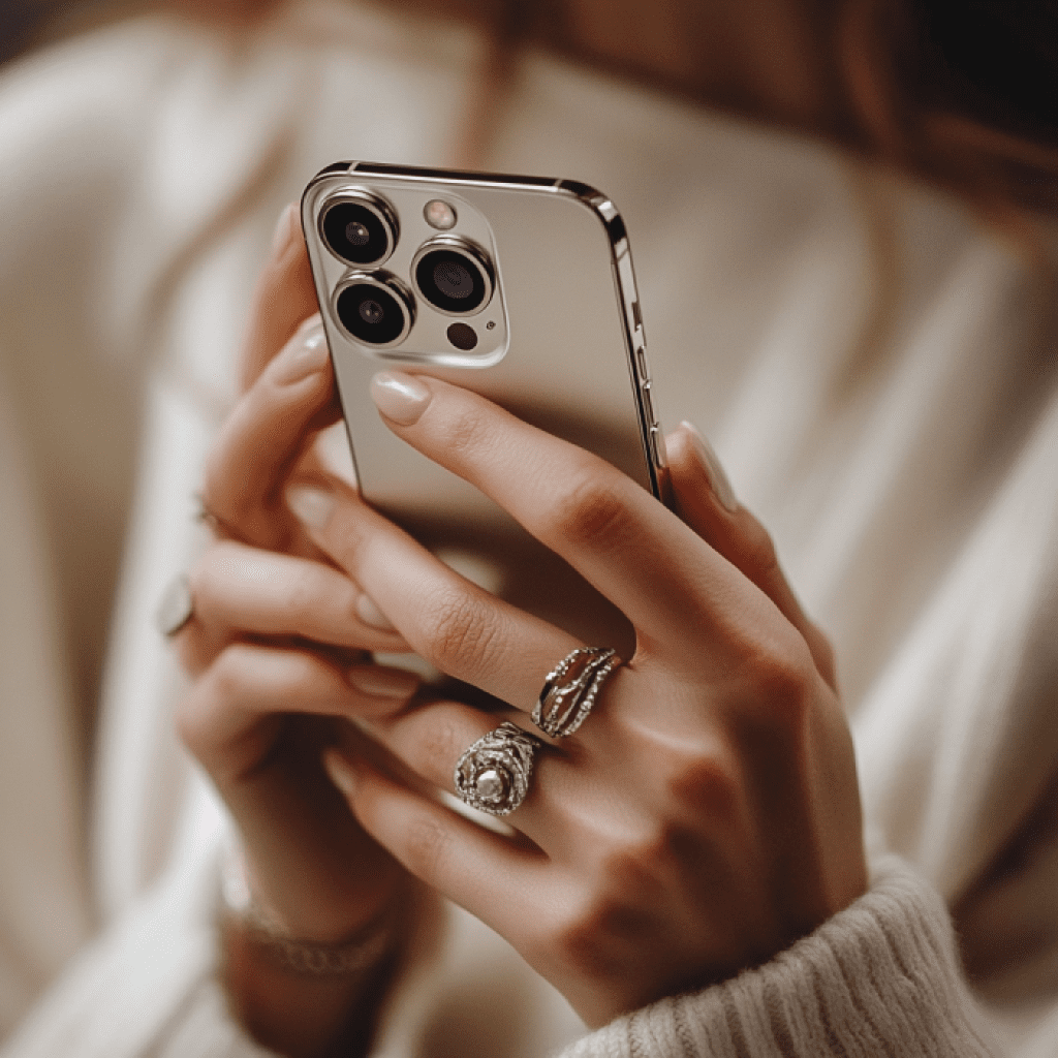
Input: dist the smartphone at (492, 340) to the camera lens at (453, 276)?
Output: Roughly 1.6 cm.
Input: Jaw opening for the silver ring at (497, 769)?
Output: Roughly 2.0 cm.
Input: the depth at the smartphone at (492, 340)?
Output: Roughly 32.0 cm.
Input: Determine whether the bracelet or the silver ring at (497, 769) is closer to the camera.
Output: The silver ring.
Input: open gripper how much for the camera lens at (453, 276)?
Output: Roughly 1.8 cm.
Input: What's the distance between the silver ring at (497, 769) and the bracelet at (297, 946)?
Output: Roughly 13.9 cm.
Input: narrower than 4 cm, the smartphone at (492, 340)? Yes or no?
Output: No.
